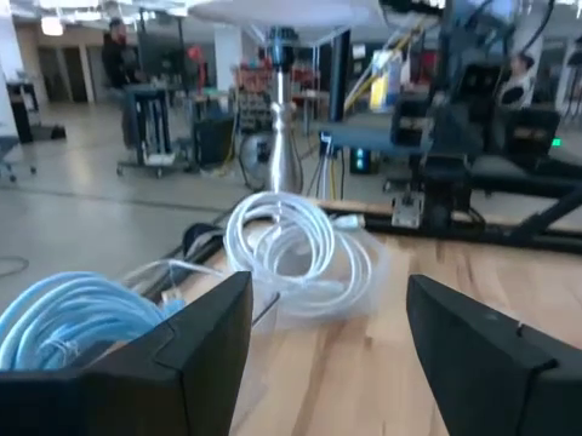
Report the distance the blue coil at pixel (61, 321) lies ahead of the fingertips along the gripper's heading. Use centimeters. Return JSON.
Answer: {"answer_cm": 15.4}
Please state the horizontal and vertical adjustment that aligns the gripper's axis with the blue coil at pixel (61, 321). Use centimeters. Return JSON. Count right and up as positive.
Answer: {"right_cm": -18.7, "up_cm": -11.6}
